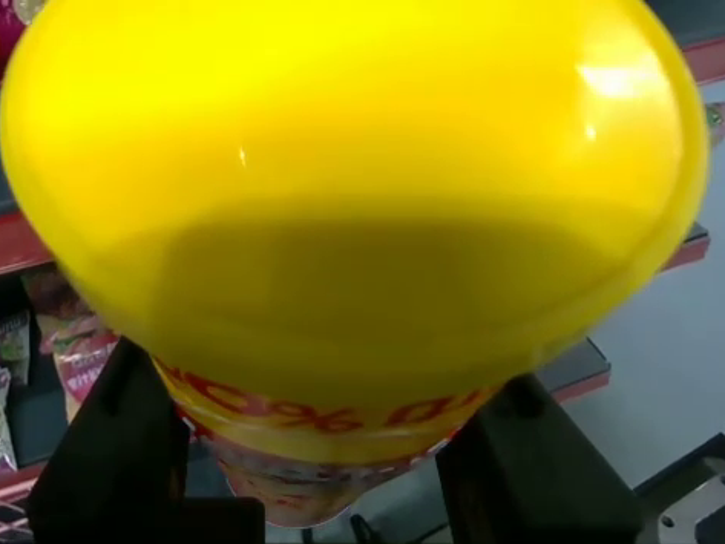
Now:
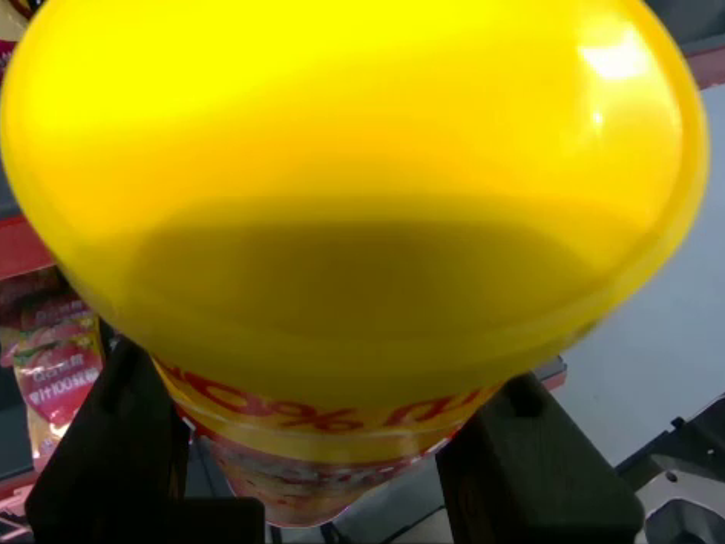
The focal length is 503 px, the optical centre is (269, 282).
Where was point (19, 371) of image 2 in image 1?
[58, 358]
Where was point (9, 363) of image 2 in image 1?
[49, 350]
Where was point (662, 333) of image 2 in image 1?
[721, 335]
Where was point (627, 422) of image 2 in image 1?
[680, 427]
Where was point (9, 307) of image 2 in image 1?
[50, 296]
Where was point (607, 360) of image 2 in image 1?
[658, 362]
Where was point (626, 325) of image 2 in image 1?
[679, 326]
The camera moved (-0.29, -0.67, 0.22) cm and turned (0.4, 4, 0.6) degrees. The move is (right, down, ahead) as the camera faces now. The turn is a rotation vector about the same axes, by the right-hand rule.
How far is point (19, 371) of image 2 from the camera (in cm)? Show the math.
Match in image 1: (58, 358)
Lens distortion: small
With the camera's turn undone = (58, 358) rotated by (-0.4, -4, -0.6) degrees = (16, 367)
Shift in y = 367 - 371 = -4 px, too small to triangulate
Estimated depth: about 66.6 cm
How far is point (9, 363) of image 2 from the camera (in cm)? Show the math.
Match in image 1: (49, 350)
Lens distortion: small
With the camera's turn undone = (49, 350) rotated by (-0.4, -4, -0.6) degrees = (6, 359)
Shift in y = 359 - 363 = -4 px, too small to triangulate
Estimated depth: about 70.1 cm
